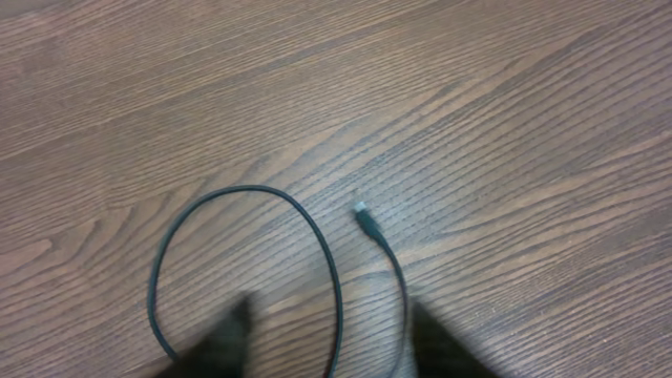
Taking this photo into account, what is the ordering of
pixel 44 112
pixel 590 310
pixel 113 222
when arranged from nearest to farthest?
pixel 590 310
pixel 113 222
pixel 44 112

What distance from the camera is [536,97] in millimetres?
312

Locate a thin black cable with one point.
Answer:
(243, 188)

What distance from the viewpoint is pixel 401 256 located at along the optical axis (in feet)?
0.870

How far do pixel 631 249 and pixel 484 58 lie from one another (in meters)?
0.205

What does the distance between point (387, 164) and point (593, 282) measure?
0.594 feet

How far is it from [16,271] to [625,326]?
0.464 metres

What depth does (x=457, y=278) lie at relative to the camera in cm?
25.9

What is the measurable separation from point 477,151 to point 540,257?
98mm

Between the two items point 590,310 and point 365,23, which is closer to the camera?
point 590,310

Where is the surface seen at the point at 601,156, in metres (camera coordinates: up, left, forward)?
(0.028, -0.228, 0.291)

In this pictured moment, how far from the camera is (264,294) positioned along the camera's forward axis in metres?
0.257

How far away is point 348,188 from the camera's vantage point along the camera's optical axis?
285 mm

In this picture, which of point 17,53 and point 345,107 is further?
point 17,53

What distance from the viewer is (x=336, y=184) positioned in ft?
0.939

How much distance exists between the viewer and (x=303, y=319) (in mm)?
251

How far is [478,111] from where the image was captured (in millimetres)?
308

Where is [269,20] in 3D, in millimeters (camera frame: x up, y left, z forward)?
(173, 69, 348)
